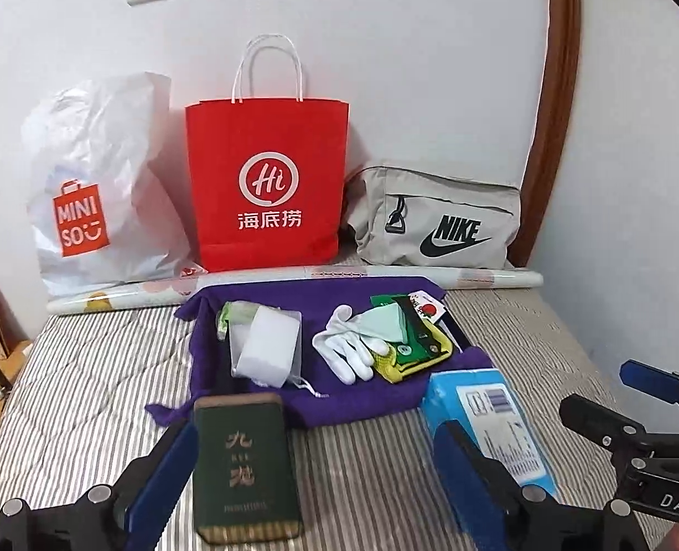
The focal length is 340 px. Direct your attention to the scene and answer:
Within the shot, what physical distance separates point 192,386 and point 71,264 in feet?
0.938

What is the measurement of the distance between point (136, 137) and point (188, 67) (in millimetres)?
177

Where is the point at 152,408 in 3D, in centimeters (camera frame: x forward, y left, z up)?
(27.8, 18.4, -12.6)

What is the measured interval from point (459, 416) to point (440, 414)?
0.082 feet

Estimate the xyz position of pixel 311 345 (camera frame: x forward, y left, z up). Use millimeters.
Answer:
(415, 34, -87)

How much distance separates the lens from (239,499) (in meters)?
0.191

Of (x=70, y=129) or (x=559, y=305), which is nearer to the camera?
(x=70, y=129)

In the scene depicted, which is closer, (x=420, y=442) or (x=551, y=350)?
(x=420, y=442)

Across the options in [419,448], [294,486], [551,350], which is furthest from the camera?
[551,350]

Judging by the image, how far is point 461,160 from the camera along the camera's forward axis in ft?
2.199

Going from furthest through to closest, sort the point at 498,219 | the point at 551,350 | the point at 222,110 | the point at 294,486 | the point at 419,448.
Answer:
the point at 498,219, the point at 551,350, the point at 222,110, the point at 419,448, the point at 294,486

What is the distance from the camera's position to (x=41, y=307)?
54.6 centimetres

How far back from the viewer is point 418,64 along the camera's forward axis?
1.769 ft

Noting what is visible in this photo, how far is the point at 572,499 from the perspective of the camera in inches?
10.00

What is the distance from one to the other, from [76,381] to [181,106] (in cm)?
44.8

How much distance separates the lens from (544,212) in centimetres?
71.8

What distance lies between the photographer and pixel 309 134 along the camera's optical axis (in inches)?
17.98

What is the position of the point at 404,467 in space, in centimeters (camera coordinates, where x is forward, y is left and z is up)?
(29.2, -6.8, -18.6)

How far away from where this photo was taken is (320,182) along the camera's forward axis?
1.637 feet

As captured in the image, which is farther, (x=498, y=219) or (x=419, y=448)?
(x=498, y=219)

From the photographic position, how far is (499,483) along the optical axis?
0.070m

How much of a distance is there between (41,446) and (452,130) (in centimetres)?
84.1

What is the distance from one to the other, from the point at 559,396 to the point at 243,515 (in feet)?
1.423
